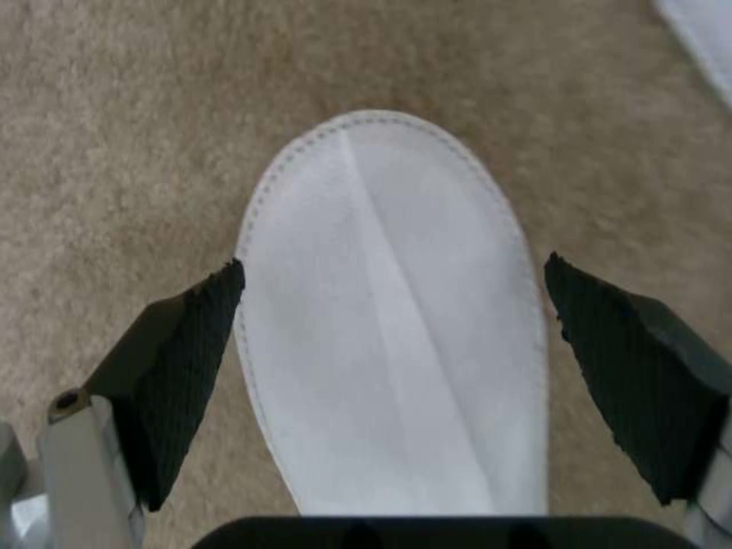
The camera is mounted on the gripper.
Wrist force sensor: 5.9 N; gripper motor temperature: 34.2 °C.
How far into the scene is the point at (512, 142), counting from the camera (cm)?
I'd say 12.3cm.

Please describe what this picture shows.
A white, rounded object with a stitched edge, resembling a slipper, lies on a brown carpet between two dark gripper fingers, with part of another white object at the upper right.

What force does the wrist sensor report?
5.9 N

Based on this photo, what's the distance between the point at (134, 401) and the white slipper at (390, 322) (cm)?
About 7.6cm, straight-line.

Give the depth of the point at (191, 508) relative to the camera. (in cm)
I'd estimate 17.7cm.

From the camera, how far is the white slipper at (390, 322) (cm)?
It's about 12.6cm away.

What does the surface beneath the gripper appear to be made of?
It appears to be made of short-pile carpet.

